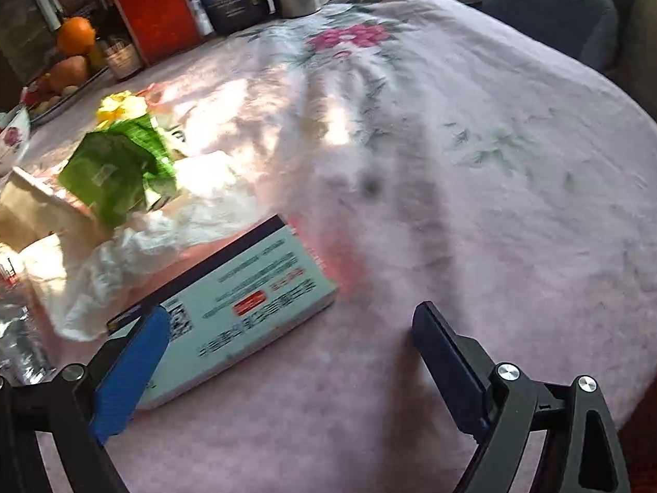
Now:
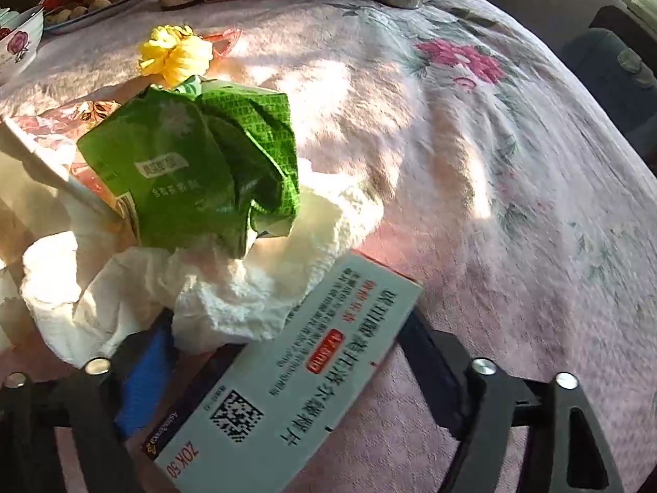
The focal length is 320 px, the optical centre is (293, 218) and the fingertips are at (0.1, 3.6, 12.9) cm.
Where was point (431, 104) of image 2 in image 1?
[310, 83]
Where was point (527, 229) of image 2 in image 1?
[389, 142]
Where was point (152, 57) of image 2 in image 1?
[104, 120]
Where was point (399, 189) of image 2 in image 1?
[274, 150]
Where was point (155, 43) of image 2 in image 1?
[103, 109]
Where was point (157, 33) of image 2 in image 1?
[103, 101]
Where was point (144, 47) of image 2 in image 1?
[98, 114]
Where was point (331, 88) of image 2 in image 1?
[231, 100]
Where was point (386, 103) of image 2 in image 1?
[271, 95]
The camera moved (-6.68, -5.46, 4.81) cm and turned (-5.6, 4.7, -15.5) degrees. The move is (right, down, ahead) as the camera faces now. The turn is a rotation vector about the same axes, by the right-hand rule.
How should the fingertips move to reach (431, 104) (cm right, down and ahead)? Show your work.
Match in image 1: (310, 83)
Lens distortion: too large to triangulate
Depth by eye ≈ 19.0 cm
Right of the camera ≈ 9.3 cm
Down from the camera ≈ -7.6 cm
From the fingertips = (right, down, depth) − fingertips = (9.3, -7.6, 19.0) − (0.1, 3.6, 12.9) = (9.2, -11.2, 6.1) cm
Between the fingers? no
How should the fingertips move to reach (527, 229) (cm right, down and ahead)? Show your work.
Match in image 1: (389, 142)
Lens distortion: too large to triangulate
Depth by eye ≈ 13.5 cm
Right of the camera ≈ 12.3 cm
Down from the camera ≈ 0.6 cm
From the fingertips = (right, down, depth) − fingertips = (12.3, 0.6, 13.5) − (0.1, 3.6, 12.9) = (12.2, -3.0, 0.6) cm
Between the fingers? no
